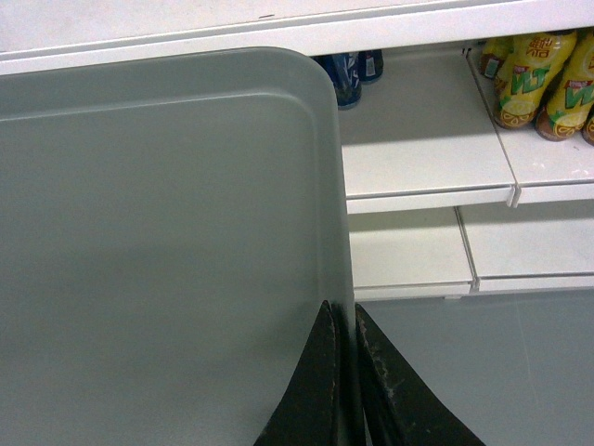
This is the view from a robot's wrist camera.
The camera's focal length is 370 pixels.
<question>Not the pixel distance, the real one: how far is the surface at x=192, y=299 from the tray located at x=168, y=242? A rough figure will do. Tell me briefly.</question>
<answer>21 mm</answer>
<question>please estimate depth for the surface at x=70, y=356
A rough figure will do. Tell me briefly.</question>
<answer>About 110 mm from the camera.</answer>
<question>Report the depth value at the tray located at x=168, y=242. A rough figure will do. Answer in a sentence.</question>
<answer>It's 119 mm away.</answer>
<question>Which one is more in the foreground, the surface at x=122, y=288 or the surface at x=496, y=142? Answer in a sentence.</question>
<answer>Pretty sure it's the surface at x=122, y=288.</answer>
